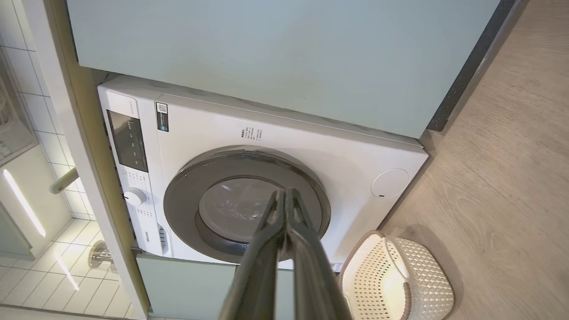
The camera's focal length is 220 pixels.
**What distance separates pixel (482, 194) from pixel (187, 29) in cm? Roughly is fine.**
It comes to 70 cm.

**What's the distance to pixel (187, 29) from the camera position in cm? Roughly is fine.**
Its depth is about 40 cm.

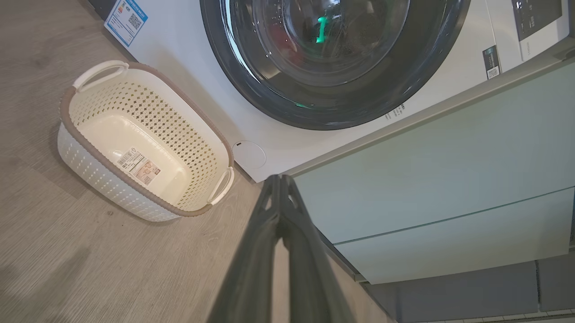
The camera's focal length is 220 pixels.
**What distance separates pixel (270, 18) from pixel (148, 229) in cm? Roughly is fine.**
It comes to 52 cm.

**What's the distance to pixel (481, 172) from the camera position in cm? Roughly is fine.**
Its depth is about 58 cm.

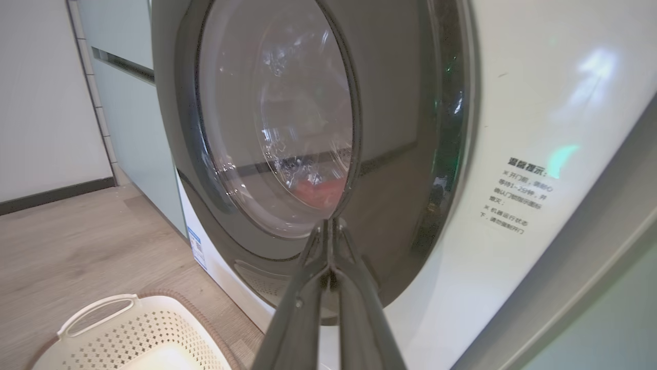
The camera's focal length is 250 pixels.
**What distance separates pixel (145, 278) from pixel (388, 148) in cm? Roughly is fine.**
It comes to 76 cm.

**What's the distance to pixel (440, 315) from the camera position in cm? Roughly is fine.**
Its depth is about 22 cm.

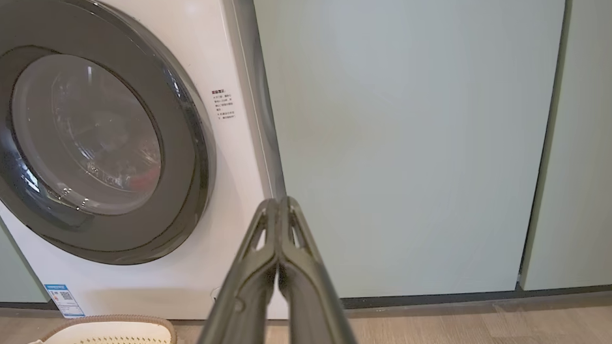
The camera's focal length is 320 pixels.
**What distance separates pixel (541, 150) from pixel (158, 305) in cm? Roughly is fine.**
It comes to 80 cm.

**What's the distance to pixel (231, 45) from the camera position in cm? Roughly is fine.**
Its depth is about 45 cm.

